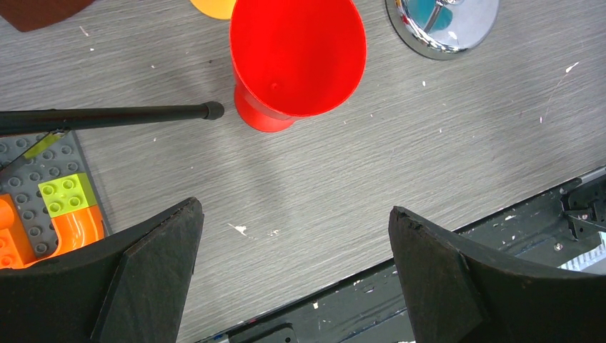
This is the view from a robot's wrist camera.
Q1. How far left or right of the fingertips is the toy brick plate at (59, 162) (centimeters)? Reply in plain English.
A1. From here, 22.4 centimeters to the left.

Q2. Robot, how far are your fingertips from the red cup (centimeters)? Reply in plain English.
A2. 14.5 centimeters from the fingertips.

Q3. How far ahead of the fingertips is the toy brick plate, measured along the gripper's pointing direction (centimeters)? Reply in plain English.
A3. 10.9 centimeters or so.

